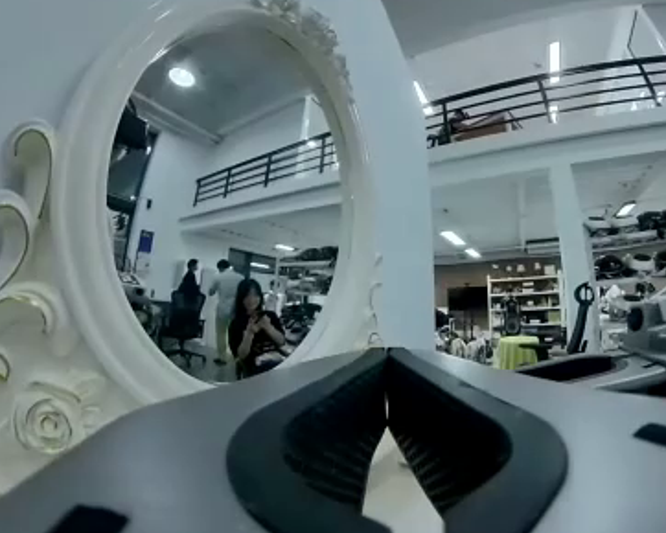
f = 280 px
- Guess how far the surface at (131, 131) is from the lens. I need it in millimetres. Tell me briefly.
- The surface at (131, 131) lies at roughly 261 mm from the camera.
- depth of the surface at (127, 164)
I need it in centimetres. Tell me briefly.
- Looking through the camera, the surface at (127, 164) is about 26.7 cm away.
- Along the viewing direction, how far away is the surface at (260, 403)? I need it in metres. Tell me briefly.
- The estimated depth of the surface at (260, 403) from the camera is 0.077 m.
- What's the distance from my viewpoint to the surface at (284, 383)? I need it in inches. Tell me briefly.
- In camera coordinates, the surface at (284, 383) has a depth of 3.5 in.
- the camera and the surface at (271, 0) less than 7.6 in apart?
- no
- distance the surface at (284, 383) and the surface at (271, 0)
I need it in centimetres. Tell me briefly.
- distance from the surface at (284, 383) to the surface at (271, 0) is roughly 52.5 cm
